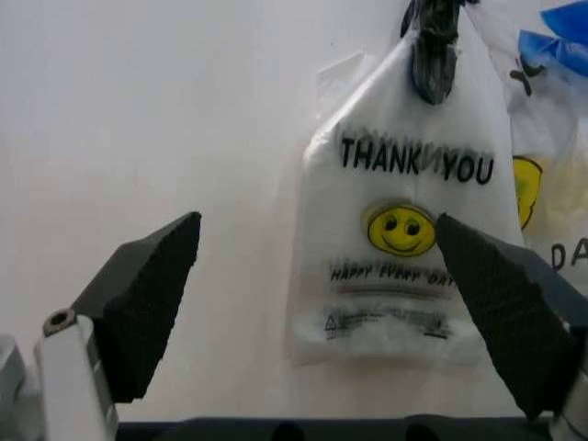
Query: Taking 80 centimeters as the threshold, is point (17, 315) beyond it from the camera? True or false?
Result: False
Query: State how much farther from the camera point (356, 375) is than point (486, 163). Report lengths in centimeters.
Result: Around 11.7 centimeters
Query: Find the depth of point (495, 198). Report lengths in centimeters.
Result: Around 45.7 centimeters
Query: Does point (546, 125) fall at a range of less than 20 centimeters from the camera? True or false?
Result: False
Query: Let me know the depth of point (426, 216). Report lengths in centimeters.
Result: Around 45.7 centimeters
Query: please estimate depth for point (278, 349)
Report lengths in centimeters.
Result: Around 52.3 centimeters
